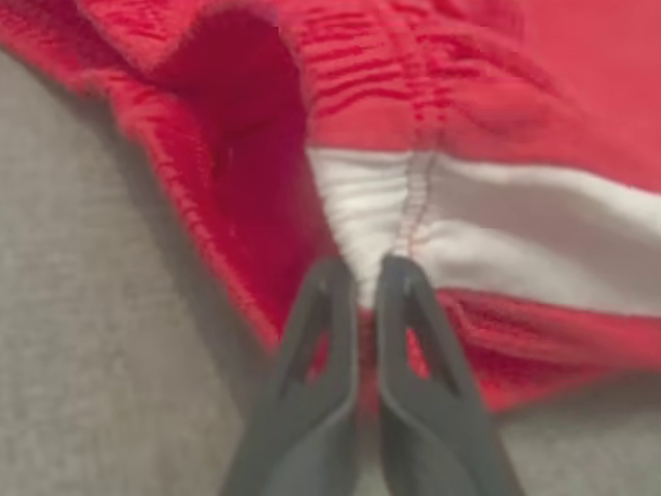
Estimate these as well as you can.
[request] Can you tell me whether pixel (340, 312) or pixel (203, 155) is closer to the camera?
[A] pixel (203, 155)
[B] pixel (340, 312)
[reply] [B] pixel (340, 312)
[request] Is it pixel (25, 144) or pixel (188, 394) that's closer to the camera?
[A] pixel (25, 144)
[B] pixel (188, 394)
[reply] [B] pixel (188, 394)
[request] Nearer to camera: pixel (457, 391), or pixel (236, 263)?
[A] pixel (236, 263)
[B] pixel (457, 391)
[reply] [B] pixel (457, 391)
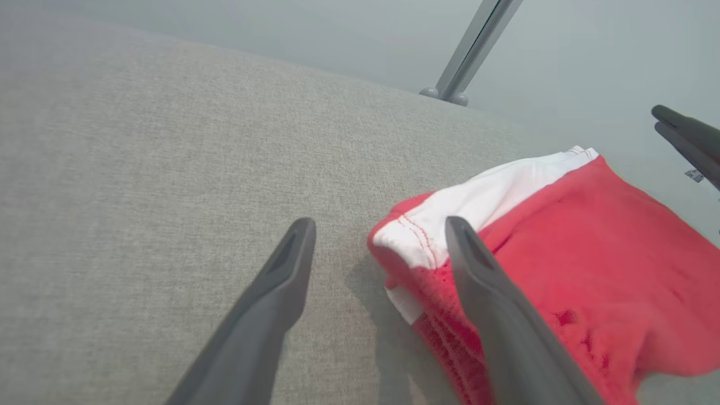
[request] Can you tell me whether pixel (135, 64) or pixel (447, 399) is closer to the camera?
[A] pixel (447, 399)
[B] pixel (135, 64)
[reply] [A] pixel (447, 399)
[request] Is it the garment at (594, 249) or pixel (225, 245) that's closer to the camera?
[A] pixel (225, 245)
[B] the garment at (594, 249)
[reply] [A] pixel (225, 245)
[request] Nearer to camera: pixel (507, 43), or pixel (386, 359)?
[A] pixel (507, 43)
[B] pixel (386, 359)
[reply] [B] pixel (386, 359)
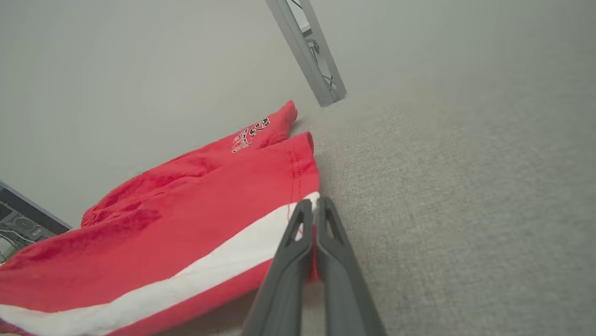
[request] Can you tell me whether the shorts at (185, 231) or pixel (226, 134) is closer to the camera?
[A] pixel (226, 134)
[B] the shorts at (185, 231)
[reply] [B] the shorts at (185, 231)
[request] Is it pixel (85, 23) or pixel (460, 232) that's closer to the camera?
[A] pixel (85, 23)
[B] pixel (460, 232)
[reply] [B] pixel (460, 232)
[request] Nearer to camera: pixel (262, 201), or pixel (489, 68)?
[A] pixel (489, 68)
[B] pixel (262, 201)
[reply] [B] pixel (262, 201)
